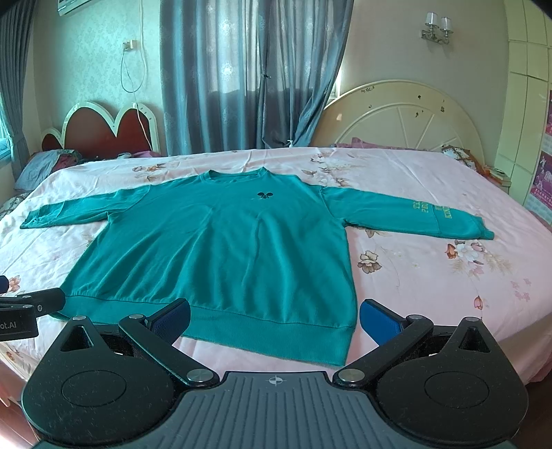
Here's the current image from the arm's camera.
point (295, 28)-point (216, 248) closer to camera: point (216, 248)
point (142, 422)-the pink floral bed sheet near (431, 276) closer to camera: point (142, 422)
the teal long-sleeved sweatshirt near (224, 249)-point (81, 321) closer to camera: point (81, 321)
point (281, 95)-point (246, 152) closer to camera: point (246, 152)
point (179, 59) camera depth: 1.43 m
